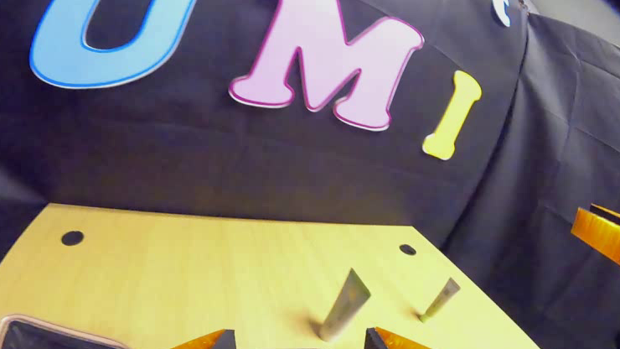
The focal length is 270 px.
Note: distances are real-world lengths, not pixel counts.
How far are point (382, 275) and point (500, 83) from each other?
2.524ft

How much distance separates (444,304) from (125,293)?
592 mm

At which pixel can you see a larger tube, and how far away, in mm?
(346,305), 339 mm

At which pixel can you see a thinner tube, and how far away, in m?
(441, 299), 0.424 m

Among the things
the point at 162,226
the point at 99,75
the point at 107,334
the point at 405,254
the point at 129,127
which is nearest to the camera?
the point at 107,334

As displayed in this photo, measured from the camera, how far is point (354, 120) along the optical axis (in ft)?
1.852

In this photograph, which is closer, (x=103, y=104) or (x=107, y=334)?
(x=107, y=334)

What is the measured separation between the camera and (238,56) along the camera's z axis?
0.425 m

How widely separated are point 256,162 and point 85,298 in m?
0.456

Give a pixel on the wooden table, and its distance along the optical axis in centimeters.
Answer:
(185, 273), 43.0 centimeters

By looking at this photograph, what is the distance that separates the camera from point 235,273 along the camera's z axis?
0.472 m

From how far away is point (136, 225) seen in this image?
0.510m

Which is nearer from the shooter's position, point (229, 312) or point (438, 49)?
point (229, 312)

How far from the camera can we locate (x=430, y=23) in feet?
1.635

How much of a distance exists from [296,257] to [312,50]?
49.1 centimetres

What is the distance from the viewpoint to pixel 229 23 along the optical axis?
0.386 m

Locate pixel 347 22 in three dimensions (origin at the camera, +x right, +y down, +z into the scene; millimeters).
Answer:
(74, -343, 446)

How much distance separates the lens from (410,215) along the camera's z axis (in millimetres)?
804

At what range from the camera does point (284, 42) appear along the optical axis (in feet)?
1.424

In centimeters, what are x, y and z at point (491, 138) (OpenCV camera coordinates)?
(61.2, -16.1, 75.6)
